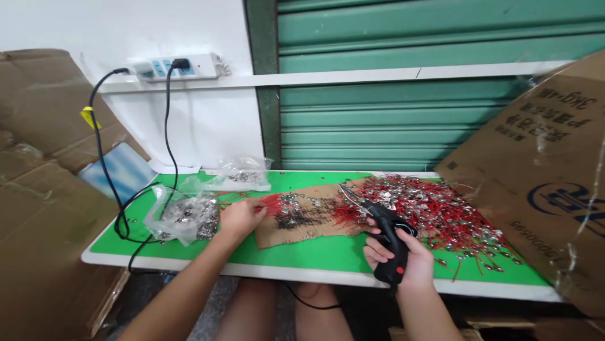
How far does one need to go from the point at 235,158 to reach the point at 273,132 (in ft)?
0.544

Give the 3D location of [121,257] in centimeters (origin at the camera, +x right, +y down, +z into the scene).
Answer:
(-43.3, 27.9, 34.5)

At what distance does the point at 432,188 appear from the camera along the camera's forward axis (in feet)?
1.904

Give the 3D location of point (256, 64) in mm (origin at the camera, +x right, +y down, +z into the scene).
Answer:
(-99, -292, 389)

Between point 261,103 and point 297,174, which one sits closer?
point 261,103

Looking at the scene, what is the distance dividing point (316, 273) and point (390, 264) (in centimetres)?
13.2

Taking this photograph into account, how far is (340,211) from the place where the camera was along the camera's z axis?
47.0cm

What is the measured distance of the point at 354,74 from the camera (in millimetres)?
417

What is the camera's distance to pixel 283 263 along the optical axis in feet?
1.154

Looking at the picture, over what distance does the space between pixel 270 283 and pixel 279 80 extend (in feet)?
2.139

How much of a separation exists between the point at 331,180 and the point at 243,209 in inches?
12.36

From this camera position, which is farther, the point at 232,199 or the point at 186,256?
the point at 232,199

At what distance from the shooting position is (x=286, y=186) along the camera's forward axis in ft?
1.800

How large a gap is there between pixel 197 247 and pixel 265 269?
0.180 meters

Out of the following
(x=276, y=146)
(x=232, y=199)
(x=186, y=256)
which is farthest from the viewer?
(x=276, y=146)

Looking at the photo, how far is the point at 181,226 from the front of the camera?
1.128 ft

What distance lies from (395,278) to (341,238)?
128 millimetres

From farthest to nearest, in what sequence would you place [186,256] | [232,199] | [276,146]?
[276,146]
[232,199]
[186,256]

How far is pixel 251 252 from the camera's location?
0.367 meters

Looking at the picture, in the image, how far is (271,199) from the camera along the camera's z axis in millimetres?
488

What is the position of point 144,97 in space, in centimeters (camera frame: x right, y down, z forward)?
(-40.3, -25.0, 41.5)

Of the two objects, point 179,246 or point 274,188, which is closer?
point 179,246

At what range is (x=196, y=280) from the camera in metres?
0.230
